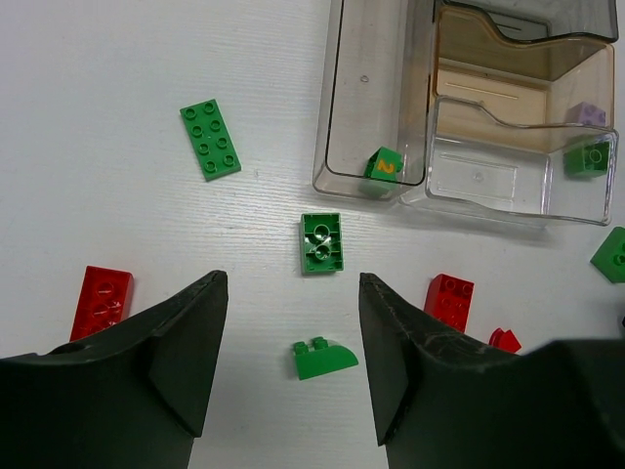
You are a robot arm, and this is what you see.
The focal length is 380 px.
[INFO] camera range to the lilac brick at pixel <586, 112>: 34.0 cm
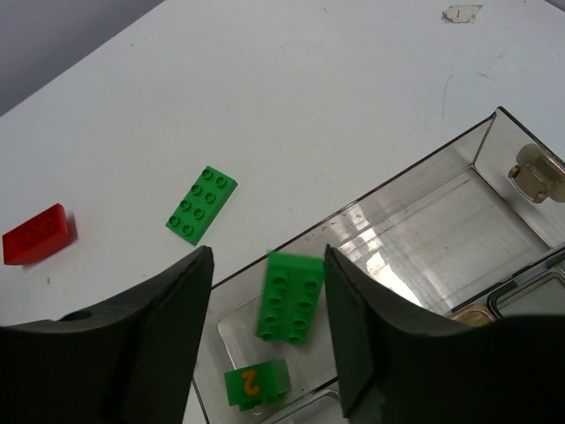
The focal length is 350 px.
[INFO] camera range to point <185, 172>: 31.7 cm
